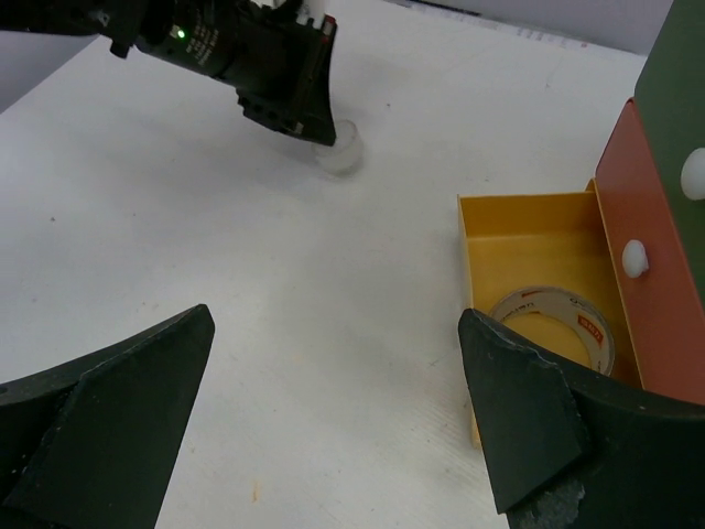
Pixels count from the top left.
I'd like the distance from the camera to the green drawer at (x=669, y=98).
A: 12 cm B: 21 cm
B
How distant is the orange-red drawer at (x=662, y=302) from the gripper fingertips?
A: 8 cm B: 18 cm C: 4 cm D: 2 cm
B
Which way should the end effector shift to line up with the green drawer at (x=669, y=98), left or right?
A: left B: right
B
